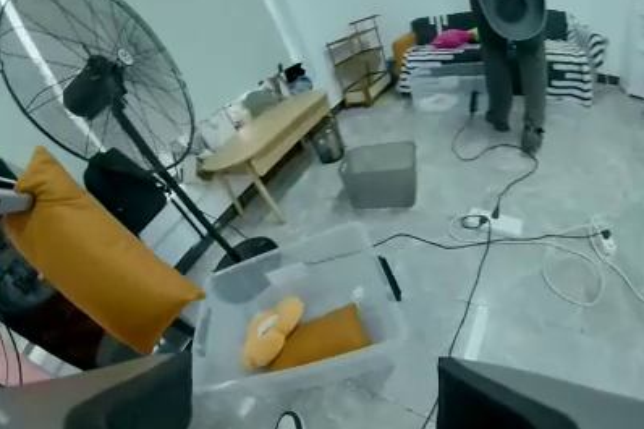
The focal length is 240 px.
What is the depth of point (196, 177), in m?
1.331
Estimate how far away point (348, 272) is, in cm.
88.1
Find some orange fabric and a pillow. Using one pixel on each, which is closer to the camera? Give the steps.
Orange fabric: pixel (338, 334), depth ≈ 73.3 cm
Pillow: pixel (99, 264), depth ≈ 29.7 cm
Compare the depths: 29.7 < 73.3
Answer: pillow
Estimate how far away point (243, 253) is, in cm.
126.4
